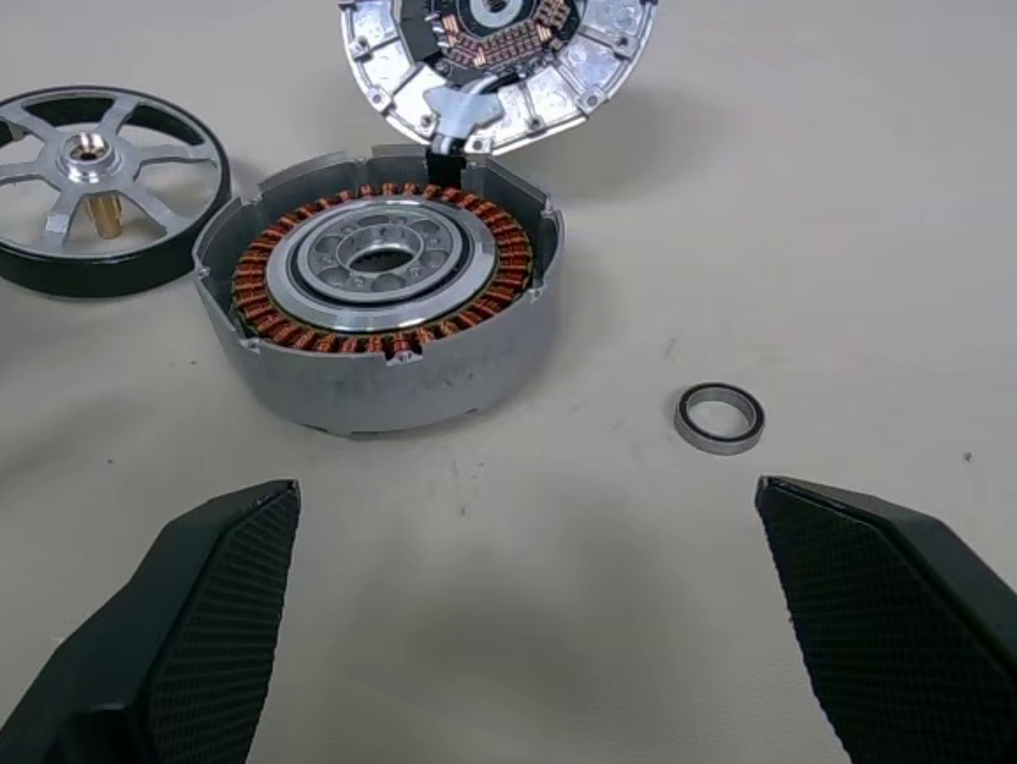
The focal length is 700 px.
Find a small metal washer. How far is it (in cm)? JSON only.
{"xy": [711, 391], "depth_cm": 16.8}
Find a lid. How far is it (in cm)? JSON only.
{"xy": [488, 78], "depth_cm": 20.3}
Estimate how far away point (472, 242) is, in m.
0.184
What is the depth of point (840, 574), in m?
0.081
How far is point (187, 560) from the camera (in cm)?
7.1
